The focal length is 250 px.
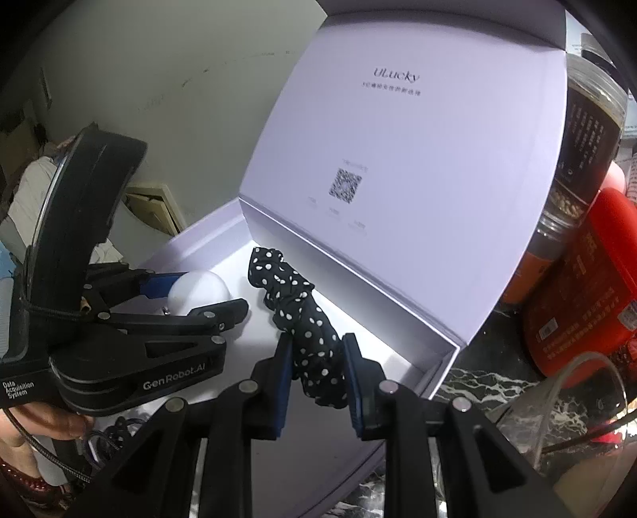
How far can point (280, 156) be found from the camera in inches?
7.17

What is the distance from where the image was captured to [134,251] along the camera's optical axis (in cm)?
63.7

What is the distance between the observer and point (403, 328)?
0.14 meters

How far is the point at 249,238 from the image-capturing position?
0.25 m

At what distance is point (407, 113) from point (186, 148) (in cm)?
53.9

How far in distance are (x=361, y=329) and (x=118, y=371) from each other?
0.16 metres

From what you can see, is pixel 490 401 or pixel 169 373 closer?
pixel 169 373

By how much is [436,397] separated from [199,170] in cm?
61.7

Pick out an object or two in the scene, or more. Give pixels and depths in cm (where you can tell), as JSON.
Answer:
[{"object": "upright lid", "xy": [398, 159], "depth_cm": 12.7}, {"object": "red container", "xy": [589, 287]}, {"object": "polka-dot scrunchie", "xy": [303, 319], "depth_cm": 12.1}]

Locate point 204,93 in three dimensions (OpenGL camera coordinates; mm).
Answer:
(-211, 346, -332)

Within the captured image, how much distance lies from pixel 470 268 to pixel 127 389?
0.16m

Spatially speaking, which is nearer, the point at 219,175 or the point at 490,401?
the point at 490,401

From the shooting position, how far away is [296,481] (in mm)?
120

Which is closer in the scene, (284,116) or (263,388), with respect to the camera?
(263,388)

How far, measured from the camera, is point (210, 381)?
0.17 m

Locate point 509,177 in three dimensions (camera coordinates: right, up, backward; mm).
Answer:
(100, 51, -90)

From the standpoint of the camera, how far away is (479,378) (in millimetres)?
150

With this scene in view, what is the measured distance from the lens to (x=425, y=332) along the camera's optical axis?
0.423 feet
